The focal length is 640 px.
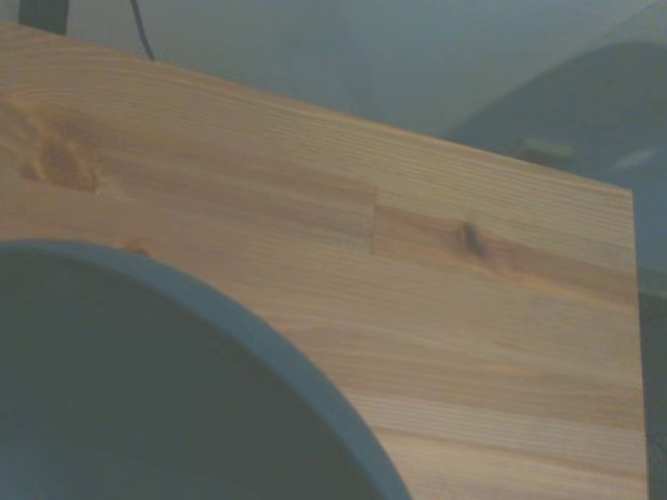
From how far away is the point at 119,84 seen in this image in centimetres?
34.6

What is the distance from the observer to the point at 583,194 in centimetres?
41.6

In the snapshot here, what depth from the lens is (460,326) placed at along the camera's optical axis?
36.3 centimetres

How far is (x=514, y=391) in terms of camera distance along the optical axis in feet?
1.182

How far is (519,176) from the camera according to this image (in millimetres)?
406

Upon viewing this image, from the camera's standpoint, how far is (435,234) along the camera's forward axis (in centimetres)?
37.6

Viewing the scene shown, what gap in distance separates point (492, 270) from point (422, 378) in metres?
0.081

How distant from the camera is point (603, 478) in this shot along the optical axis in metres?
0.359

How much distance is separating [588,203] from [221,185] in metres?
0.235

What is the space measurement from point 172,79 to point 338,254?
0.437ft

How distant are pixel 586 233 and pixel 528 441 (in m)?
0.138

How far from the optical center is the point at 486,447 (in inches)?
13.60

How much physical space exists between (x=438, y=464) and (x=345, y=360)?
0.235 ft

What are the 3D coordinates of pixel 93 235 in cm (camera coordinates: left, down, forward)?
(11.8, -0.9, 32.0)

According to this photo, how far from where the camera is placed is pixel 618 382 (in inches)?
15.00

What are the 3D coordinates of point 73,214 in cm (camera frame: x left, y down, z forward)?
(12.8, -2.0, 32.0)

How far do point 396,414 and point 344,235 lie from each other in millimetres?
101

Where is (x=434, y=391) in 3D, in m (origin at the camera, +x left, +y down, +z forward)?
(-0.055, 0.075, 0.347)
